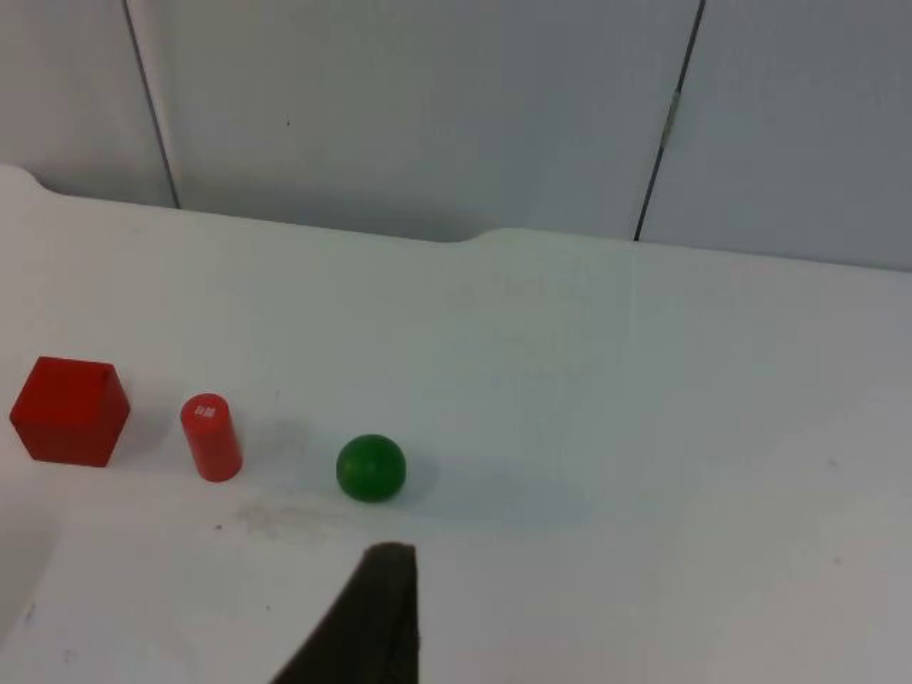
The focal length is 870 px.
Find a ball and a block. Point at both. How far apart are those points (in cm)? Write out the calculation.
Ball: pixel (372, 459), depth ≈ 53.4 cm
Block: pixel (67, 416), depth ≈ 53.1 cm
Offset across the image ≈ 18.6 cm
Depth offset = 53.4 - 53.1 = 0.3 cm
Straight-line distance = √(offset across the image² + depth offset²) = √(18.6² + 0.3²) = 18.6 cm
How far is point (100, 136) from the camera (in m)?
0.711
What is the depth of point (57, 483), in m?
0.556
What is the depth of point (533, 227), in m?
0.727
